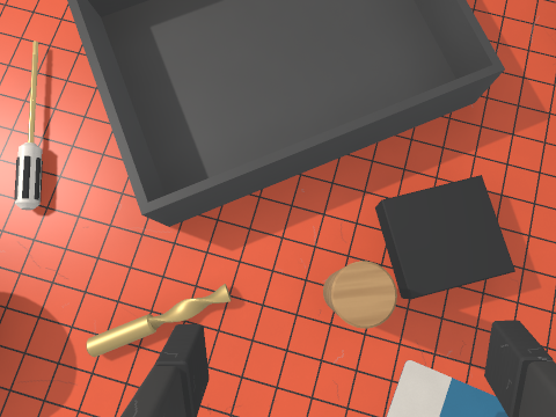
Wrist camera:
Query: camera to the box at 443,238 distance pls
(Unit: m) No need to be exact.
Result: Maybe 0.22 m.
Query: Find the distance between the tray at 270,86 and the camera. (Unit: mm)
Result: It's roughly 263 mm from the lens.
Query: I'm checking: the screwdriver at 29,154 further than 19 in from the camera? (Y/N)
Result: N
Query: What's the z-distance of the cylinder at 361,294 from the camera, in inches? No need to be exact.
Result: Estimated at 6 in.
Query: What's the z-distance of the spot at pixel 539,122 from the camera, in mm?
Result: Estimated at 248 mm.
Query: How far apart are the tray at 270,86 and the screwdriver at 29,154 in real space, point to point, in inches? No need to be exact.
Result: Close to 6 in.
